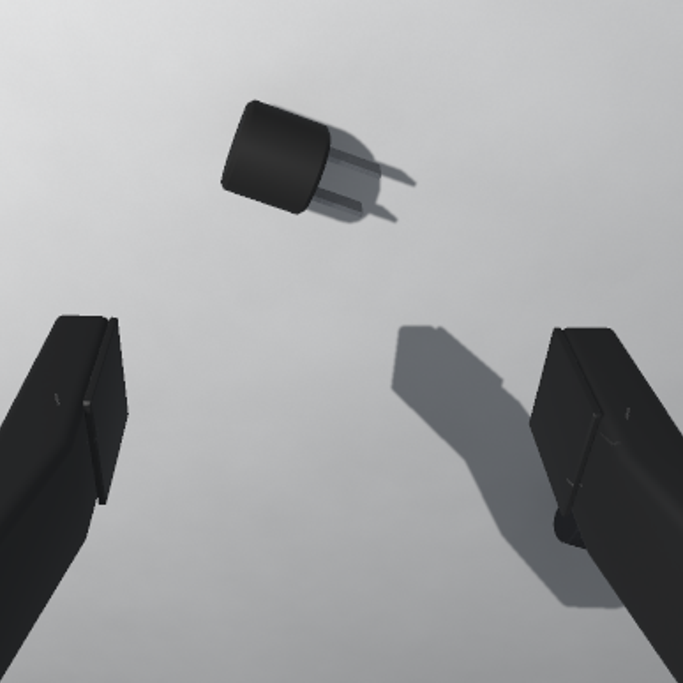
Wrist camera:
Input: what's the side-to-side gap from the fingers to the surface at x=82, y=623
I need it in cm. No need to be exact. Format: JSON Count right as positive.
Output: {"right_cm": -10}
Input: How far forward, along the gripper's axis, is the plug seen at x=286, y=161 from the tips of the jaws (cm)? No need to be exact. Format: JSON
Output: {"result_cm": 7}
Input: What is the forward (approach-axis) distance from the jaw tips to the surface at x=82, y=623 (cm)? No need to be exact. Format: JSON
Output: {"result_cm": 10}
